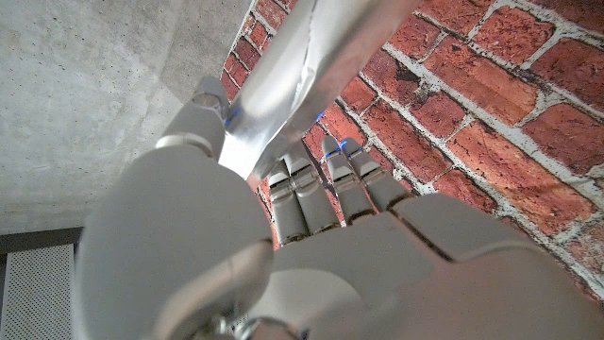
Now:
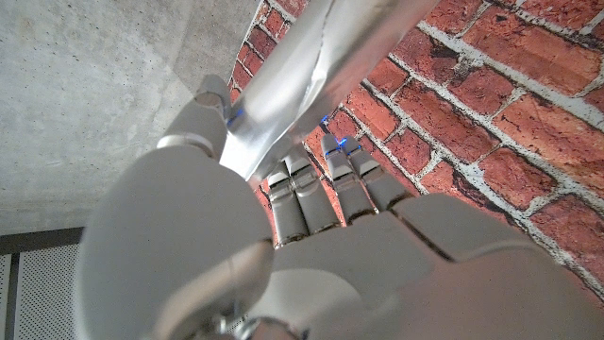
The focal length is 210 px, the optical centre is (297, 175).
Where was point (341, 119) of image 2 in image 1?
[316, 133]
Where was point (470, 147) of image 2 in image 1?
[426, 168]
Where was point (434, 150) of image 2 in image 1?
[396, 168]
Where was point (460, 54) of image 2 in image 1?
[421, 78]
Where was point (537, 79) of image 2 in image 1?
[484, 108]
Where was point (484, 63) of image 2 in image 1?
[441, 89]
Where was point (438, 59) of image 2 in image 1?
[402, 82]
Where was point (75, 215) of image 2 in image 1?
[65, 217]
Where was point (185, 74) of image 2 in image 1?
[172, 82]
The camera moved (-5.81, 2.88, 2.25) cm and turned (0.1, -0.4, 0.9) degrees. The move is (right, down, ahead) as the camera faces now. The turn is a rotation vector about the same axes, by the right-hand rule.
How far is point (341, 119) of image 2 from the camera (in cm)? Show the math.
Same point in image 1: (316, 133)
Lens distortion: small
With the camera's turn undone = (316, 133) rotated by (-0.1, 0.4, -0.9) degrees = (317, 133)
Shift in x = 317 - 341 = -24 px
Pixels from centre = 317 - 297 = 20 px
Depth = (focal length * move right - pixels from centre * move ahead) / shift = (210 * (-5.81) - 20 * 2.25) / (-24) = (-1220.1 - 45) / (-24) = -1265.1 / (-24) = 52.7 cm
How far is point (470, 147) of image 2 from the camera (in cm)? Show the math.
Same point in image 1: (426, 168)
Lens distortion: small
With the camera's turn undone = (426, 168) rotated by (-0.1, 0.4, -0.9) degrees = (428, 166)
Shift in x = 428 - 470 = -42 px
Pixels from centre = 428 - 297 = 131 px
Depth = (focal length * move right - pixels from centre * move ahead) / shift = (210 * (-5.81) - 131 * 2.25) / (-42) = (-1220.1 - 294.75) / (-42) = -1514.85 / (-42) = 36.1 cm
